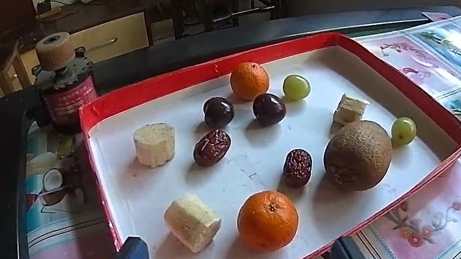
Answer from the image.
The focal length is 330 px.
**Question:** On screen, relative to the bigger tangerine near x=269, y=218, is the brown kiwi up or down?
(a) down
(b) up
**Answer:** b

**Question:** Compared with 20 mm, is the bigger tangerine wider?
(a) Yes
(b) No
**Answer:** a

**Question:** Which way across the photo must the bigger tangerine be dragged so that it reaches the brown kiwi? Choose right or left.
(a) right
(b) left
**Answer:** a

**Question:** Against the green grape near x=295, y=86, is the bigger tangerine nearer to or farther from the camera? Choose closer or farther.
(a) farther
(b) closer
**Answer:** b

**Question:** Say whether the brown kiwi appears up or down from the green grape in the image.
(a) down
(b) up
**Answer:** a

